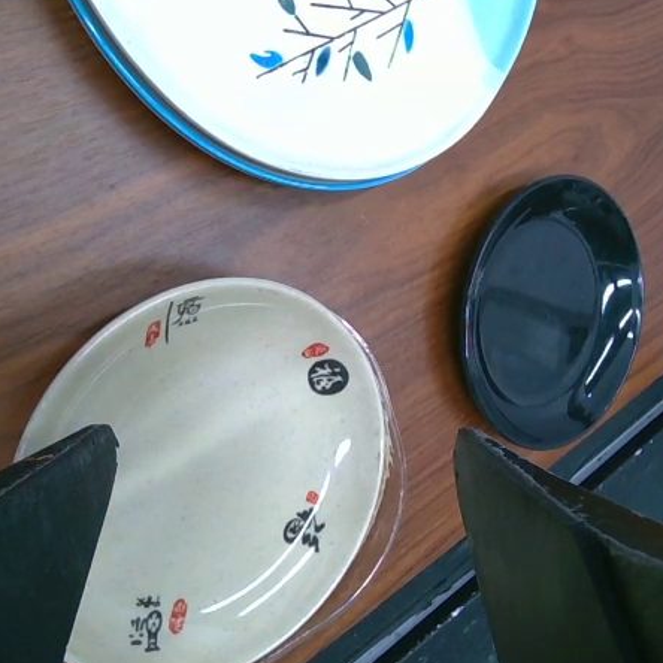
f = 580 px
How far apart are the jaw tips and the black plate @ x=553, y=306? Measure in millimetres.
243 millimetres
